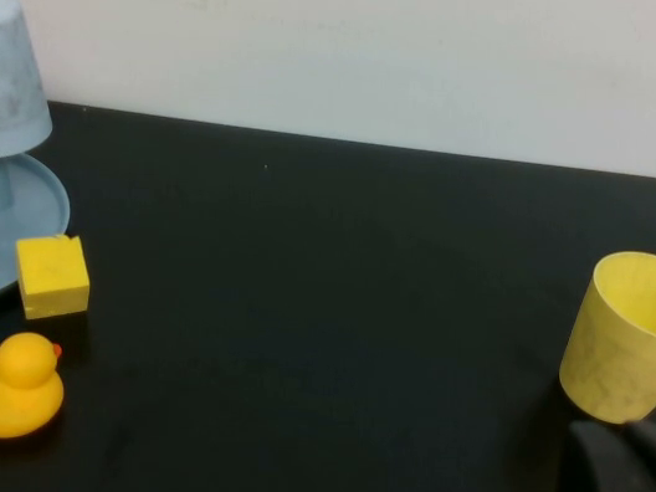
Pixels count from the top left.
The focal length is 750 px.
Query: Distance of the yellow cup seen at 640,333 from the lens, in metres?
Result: roughly 0.369 metres
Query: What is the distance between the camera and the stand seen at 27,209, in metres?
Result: roughly 0.441 metres
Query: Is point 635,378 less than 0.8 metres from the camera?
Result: yep
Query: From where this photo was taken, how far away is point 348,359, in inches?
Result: roughly 15.9 inches
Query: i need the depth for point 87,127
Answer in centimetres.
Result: roughly 52.7 centimetres
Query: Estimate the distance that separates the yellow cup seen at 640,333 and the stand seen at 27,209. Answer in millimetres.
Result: roughly 341 millimetres
